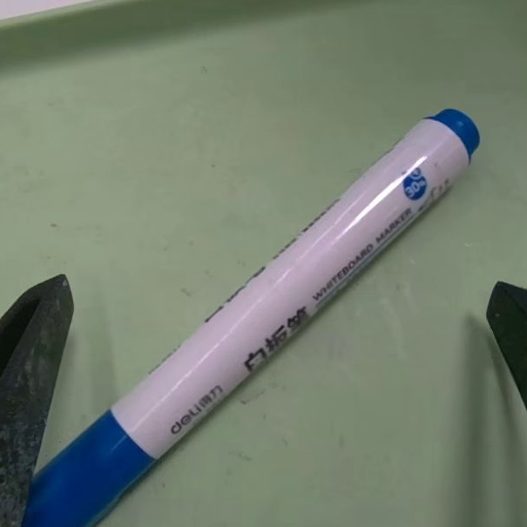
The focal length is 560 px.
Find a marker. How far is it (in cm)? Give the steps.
Location: (294, 284)
Endpoints: (213, 314), (261, 365)
Apparent span = sqrt((261 - 213)**2 + (365 - 314)**2) = 70 px
Actual span ~ 1.5 cm
Depth = focal length * actual span / apparent span = 560 * 1.5 / 70 = 12.0 cm
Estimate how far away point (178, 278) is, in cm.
14.0
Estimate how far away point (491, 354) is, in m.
0.130
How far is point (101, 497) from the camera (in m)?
0.118
